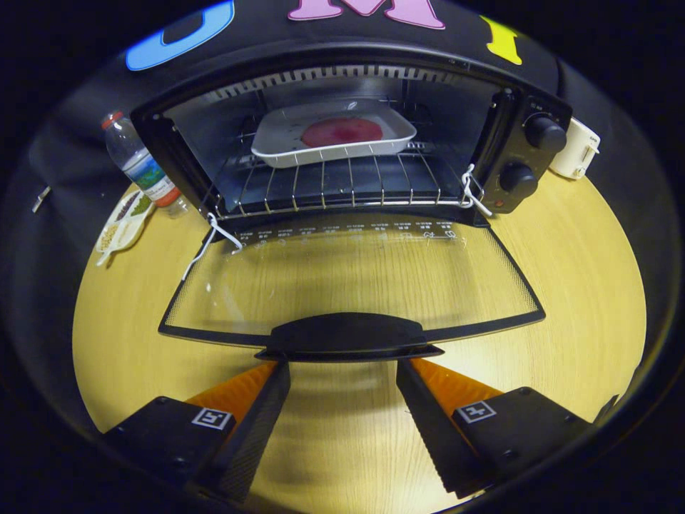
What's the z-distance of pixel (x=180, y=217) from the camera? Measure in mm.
Looks like 261 mm.
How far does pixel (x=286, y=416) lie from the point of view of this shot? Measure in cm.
It's about 14.2 cm away.
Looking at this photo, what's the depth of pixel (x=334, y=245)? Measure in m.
0.209 m or so.
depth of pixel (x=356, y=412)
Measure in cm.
14.3 cm.
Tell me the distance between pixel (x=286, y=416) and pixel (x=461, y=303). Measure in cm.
The distance is about 18.4 cm.
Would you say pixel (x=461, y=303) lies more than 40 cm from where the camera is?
no
